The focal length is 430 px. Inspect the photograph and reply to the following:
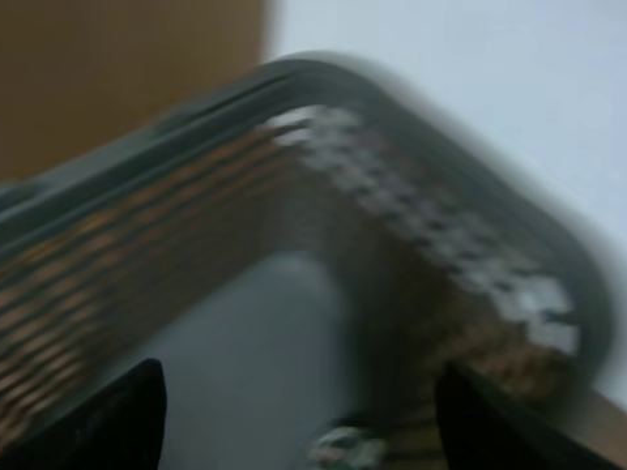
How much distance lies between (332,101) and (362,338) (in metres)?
0.264

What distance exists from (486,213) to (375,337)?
21.6 centimetres

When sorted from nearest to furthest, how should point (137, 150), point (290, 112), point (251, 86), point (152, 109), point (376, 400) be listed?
1. point (137, 150)
2. point (251, 86)
3. point (290, 112)
4. point (376, 400)
5. point (152, 109)

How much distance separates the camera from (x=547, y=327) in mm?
303

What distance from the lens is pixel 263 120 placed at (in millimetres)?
331

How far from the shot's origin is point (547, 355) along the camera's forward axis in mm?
294

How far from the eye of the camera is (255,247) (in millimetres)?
458

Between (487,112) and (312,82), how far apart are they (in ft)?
0.667

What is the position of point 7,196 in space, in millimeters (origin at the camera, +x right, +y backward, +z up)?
(-167, -222, 21)

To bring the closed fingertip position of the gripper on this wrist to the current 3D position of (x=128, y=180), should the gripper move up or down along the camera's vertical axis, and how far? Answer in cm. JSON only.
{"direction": "up", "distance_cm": 6.9}

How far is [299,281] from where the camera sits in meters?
0.500

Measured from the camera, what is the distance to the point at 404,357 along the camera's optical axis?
44.8 centimetres

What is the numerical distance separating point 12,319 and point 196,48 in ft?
1.118

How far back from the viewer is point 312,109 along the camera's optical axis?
346 mm

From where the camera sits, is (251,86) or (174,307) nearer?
(251,86)

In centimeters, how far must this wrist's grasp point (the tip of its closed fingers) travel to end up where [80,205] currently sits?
21.7

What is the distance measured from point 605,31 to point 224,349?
1.446 ft

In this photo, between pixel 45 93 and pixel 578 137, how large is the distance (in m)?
0.489

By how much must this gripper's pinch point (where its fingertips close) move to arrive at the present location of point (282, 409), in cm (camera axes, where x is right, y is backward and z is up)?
(-2.7, -32.8, -14.1)

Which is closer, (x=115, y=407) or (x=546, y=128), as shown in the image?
(x=115, y=407)

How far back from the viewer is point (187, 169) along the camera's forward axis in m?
0.301

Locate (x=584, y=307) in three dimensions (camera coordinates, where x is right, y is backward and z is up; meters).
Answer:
(0.180, -0.287, -0.048)

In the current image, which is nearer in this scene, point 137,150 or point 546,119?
point 137,150

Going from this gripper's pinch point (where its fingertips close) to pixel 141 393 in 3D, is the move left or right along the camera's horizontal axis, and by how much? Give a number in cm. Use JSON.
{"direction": "left", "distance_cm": 3.0}

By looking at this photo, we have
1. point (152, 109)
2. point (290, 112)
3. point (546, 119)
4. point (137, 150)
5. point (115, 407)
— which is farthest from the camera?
point (152, 109)

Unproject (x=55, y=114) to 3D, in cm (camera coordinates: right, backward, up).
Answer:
(-25.0, -39.9, 11.7)

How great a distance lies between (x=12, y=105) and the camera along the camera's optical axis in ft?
1.192
